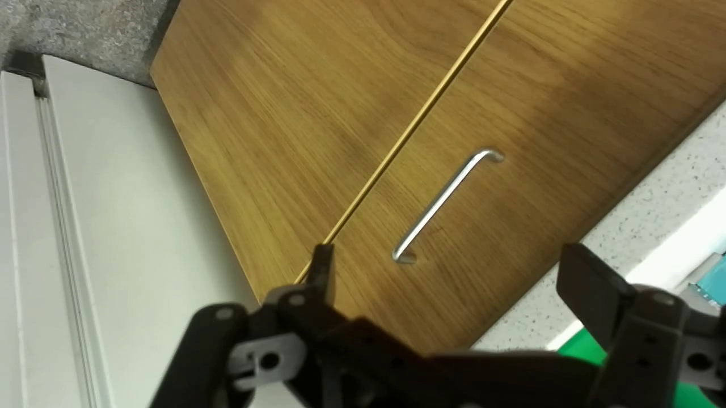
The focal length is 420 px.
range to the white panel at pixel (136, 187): 58.9 cm
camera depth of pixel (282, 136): 45.6 cm
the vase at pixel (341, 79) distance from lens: no vase in this image
